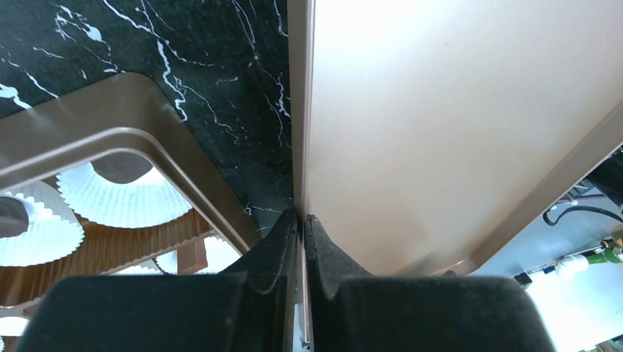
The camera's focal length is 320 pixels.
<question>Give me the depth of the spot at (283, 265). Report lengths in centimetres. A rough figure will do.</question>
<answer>8 centimetres</answer>
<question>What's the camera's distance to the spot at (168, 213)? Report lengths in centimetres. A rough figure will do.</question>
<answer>22 centimetres</answer>
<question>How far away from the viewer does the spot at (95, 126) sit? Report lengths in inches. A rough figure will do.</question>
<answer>6 inches</answer>
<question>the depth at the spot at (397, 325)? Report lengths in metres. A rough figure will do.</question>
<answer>0.03 metres</answer>
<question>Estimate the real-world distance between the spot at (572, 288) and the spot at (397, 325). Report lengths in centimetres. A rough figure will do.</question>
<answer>127 centimetres</answer>
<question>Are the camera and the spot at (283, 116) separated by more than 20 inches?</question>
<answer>No</answer>
